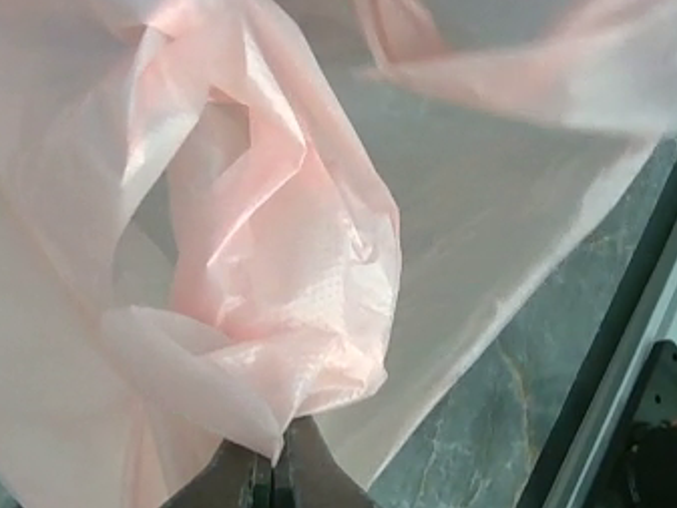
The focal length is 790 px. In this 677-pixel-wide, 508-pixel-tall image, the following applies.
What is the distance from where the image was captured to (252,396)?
4.82 inches

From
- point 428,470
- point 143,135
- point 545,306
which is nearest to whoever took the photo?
point 143,135

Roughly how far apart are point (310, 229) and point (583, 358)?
44.6cm

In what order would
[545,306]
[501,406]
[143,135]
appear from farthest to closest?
1. [545,306]
2. [501,406]
3. [143,135]

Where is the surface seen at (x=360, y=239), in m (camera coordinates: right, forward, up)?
(0.004, 0.147, 0.002)

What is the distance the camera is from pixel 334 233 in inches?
5.68

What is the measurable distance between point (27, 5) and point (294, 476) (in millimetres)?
101

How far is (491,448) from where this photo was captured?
481mm

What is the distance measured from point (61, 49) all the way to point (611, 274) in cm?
50.7

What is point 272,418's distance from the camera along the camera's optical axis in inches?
4.83

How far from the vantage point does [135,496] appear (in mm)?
156

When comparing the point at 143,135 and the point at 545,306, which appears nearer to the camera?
the point at 143,135

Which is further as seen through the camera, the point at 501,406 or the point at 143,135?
the point at 501,406

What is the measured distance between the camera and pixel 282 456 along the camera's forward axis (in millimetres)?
112

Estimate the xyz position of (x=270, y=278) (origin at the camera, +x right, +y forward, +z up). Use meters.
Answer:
(-0.012, 0.137, -0.004)

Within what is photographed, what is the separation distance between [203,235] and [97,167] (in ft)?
0.07

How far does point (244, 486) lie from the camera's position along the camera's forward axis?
9.8cm

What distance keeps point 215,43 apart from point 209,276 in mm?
41

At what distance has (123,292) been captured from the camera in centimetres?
14.0

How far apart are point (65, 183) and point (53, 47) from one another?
25mm

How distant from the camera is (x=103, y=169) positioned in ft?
0.45

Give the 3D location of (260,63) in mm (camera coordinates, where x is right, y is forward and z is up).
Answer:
(-14, 142, 34)
